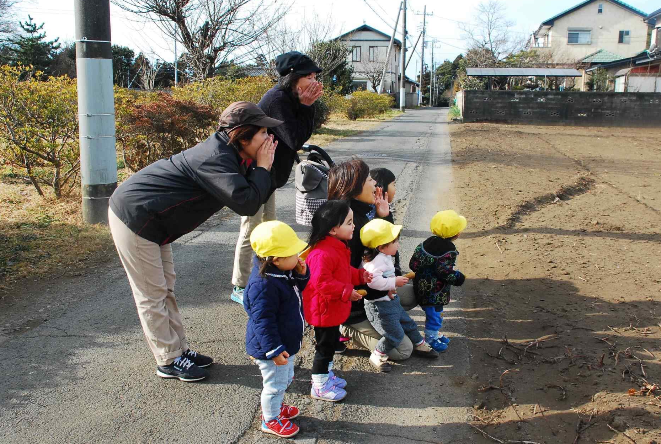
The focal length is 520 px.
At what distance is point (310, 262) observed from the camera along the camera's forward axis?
2.99m

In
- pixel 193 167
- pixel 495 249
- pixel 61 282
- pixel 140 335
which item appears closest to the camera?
pixel 193 167

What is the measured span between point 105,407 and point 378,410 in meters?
1.52

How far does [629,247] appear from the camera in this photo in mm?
5827

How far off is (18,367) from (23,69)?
17.9 ft

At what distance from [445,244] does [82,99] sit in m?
4.64

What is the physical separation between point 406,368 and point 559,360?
3.32 feet

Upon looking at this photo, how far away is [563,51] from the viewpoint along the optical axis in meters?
52.0

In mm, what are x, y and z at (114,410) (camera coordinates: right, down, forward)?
(-1183, 1032, 2890)

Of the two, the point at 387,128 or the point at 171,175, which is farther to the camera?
the point at 387,128

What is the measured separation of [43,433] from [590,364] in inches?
126

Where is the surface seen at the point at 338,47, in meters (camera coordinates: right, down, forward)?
(0.40, -8.88, 26.59)

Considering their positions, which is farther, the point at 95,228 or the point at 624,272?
the point at 95,228

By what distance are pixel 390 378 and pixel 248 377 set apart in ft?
2.94

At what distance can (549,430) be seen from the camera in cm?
276

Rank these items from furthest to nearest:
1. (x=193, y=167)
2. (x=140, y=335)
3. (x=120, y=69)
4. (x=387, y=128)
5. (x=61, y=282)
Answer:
(x=120, y=69) → (x=387, y=128) → (x=61, y=282) → (x=140, y=335) → (x=193, y=167)

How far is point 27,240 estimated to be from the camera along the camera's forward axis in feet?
18.4

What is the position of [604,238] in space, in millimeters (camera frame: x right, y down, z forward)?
(3245, 194, 6176)

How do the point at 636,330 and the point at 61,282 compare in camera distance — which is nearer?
the point at 636,330

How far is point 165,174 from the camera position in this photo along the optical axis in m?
2.84

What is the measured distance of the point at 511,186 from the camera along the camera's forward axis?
939 centimetres

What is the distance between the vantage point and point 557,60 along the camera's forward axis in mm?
50853

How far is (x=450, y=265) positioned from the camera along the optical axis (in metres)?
3.55
